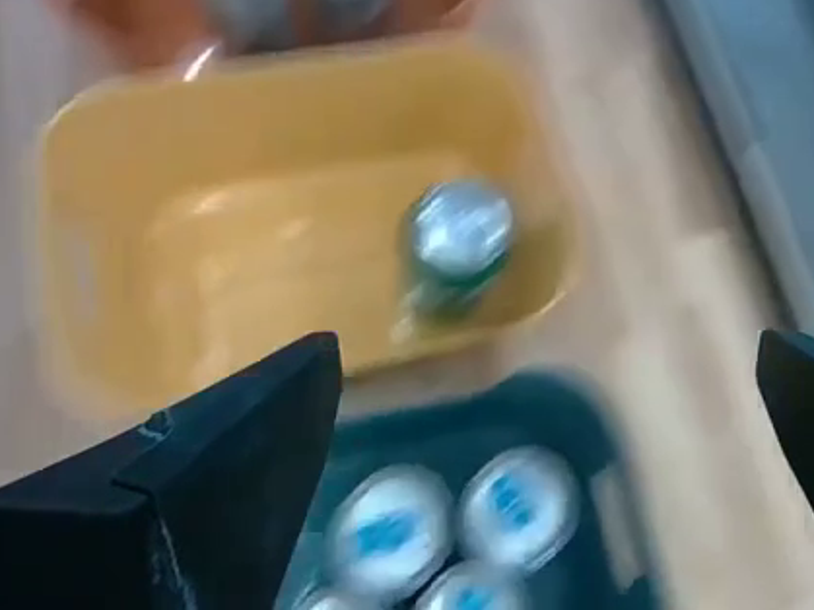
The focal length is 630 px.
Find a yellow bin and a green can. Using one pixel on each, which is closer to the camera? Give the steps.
Yellow bin: at (230, 181), depth ≈ 44.9 cm
Green can: at (459, 220), depth ≈ 35.1 cm
Comparison: 35.1 < 44.9
Answer: green can
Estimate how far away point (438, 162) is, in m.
0.487
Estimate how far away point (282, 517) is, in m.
0.085
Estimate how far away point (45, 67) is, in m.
0.462
